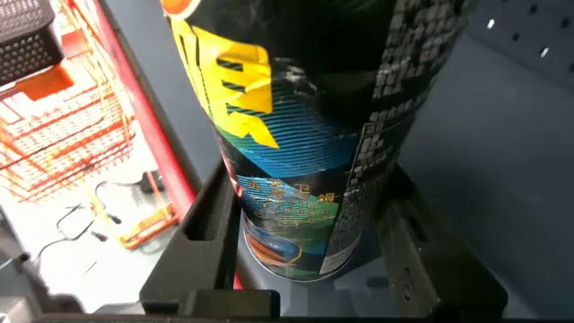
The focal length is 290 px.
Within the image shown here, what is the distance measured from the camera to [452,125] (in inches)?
9.56

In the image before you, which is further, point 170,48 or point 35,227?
point 35,227

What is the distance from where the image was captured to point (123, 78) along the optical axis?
315 mm

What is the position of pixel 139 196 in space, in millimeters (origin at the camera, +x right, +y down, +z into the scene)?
(-633, 160, 1247)

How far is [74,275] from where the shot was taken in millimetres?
1087

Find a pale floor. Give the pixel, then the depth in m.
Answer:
[63,256], 1.128 m

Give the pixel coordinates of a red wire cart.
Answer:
(63,134)

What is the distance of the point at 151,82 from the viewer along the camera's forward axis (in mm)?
300

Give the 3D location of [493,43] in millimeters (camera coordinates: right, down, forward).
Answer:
(186, -105, 267)

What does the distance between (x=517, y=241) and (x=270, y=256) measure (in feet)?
0.56

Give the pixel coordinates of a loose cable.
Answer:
[100, 236]

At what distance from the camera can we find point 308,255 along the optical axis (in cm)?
11.3

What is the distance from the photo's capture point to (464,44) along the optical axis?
0.29 m

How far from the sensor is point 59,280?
1087 mm

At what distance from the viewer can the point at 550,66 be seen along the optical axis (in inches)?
9.42

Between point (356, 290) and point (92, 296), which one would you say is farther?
point (92, 296)

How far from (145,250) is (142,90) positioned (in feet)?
3.21

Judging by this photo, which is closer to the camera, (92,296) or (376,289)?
(376,289)

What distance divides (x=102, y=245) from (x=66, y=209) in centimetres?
25.4

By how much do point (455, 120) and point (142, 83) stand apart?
0.30m
